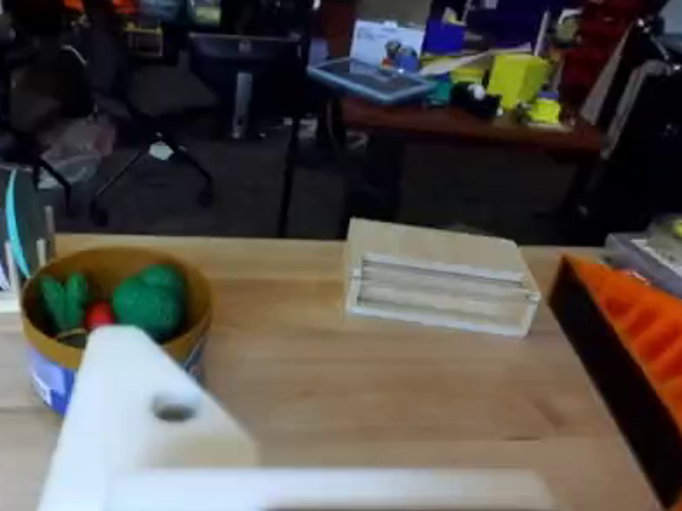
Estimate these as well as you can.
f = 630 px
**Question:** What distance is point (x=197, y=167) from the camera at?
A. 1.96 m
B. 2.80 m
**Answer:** B

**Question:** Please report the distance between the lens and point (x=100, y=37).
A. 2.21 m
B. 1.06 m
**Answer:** A

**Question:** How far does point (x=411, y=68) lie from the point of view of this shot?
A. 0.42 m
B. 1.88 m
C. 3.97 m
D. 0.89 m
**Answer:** B

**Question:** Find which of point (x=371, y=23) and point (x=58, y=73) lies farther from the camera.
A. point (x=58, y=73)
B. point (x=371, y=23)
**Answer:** A

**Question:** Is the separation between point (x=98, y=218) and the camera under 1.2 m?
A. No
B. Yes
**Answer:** A

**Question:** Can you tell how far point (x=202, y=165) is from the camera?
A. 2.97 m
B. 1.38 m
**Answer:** A

